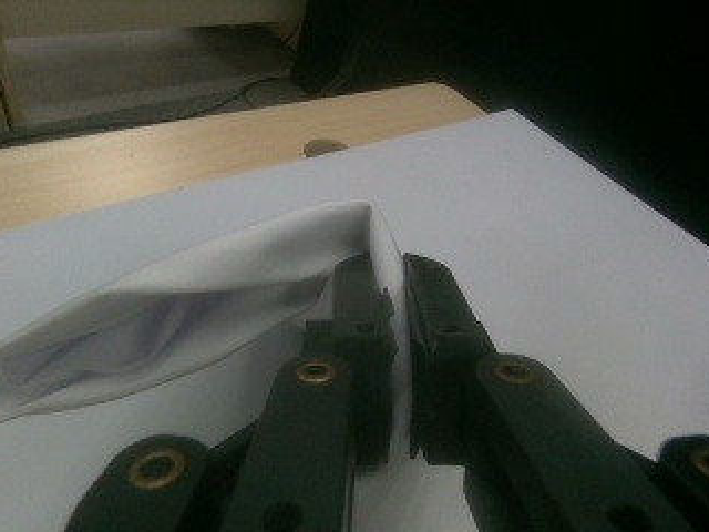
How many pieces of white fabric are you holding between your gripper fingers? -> You are holding one piece of white fabric.
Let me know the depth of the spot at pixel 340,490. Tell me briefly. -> The camera is separated from the spot at pixel 340,490 by 5.0 cm.
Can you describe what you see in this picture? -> A dark gripper is pinching a folded piece of white fabric above a white surface, with a light wooden desk edge and a cable on the floor behind it.
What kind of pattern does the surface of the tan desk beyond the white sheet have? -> Light wood grain
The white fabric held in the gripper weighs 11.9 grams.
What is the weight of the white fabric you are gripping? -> 11.9 grams
